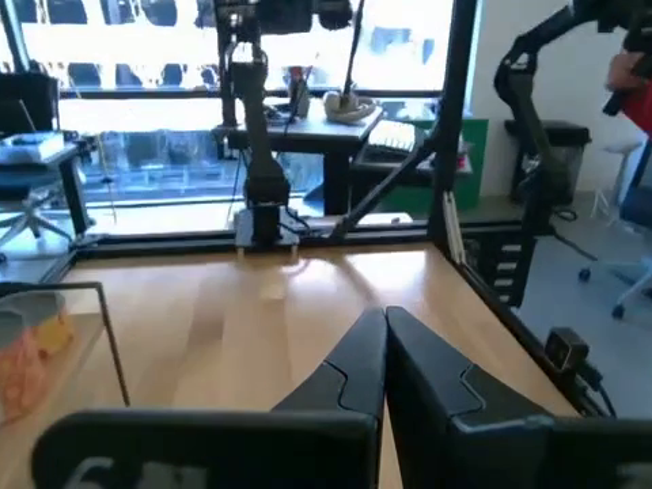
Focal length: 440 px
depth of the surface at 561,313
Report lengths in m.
That's 2.213 m.

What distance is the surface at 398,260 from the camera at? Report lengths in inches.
34.4 in, roughly.

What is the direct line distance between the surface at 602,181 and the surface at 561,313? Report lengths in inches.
~72.3 in

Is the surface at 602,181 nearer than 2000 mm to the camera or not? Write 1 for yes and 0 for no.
0

